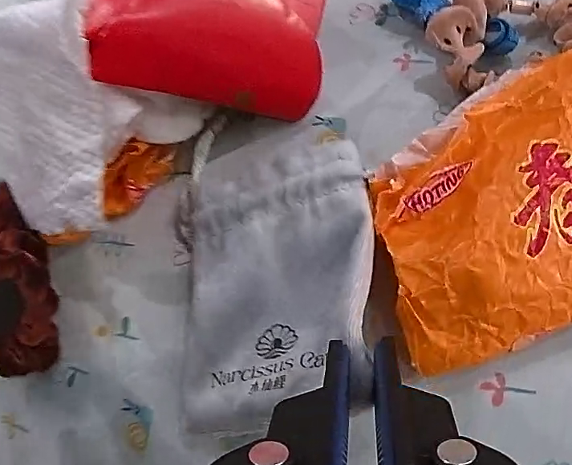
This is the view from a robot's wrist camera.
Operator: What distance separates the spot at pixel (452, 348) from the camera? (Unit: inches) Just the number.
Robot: 5.3
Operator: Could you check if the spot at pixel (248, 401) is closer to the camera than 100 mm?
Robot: No
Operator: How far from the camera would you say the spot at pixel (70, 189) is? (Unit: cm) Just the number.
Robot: 16.1
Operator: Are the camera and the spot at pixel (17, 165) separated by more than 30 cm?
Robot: No
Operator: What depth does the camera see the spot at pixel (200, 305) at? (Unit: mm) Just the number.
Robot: 169
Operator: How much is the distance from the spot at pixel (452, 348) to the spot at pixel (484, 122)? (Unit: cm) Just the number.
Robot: 7.2
